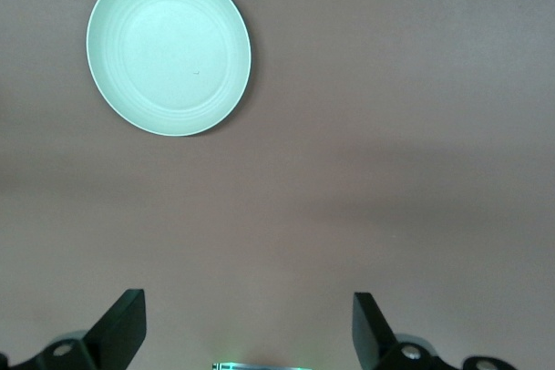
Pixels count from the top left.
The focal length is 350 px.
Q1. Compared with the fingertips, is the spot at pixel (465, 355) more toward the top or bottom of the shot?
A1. Bottom

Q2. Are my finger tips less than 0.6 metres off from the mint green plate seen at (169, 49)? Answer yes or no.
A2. Yes

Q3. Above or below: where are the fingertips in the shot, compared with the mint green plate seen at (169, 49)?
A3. Below

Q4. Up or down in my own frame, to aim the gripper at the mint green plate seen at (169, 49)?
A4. Up

